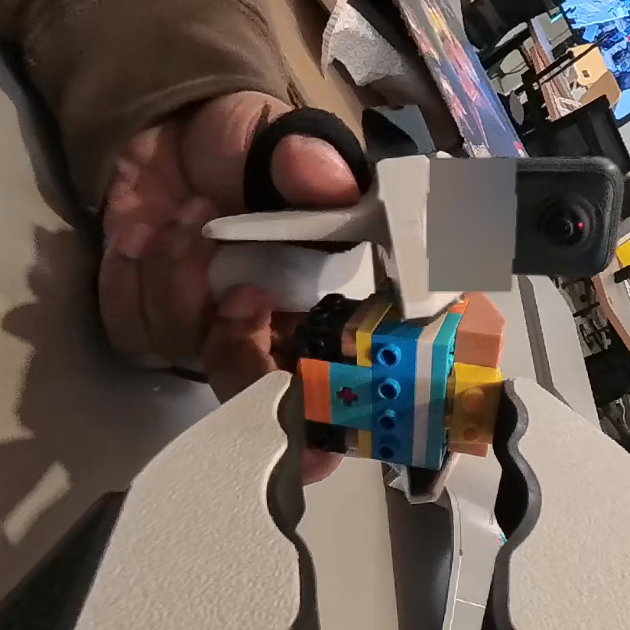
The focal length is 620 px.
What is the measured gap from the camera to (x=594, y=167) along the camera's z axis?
0.232 m

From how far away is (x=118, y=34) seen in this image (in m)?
0.255

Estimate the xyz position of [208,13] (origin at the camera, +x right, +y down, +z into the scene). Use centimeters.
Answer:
(-3.5, -10.5, 25.7)

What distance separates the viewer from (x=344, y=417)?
133 millimetres

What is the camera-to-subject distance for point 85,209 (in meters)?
0.270

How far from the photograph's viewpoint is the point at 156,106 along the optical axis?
0.798 ft

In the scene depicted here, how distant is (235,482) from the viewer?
0.309 feet

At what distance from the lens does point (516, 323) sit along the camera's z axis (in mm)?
667

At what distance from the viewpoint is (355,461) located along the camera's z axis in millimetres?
320

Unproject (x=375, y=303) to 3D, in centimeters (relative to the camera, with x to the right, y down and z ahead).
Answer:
(1.5, -0.1, 14.1)

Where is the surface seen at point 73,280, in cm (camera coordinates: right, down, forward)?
(-8.6, -0.8, 24.9)

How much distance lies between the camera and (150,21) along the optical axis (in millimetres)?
254
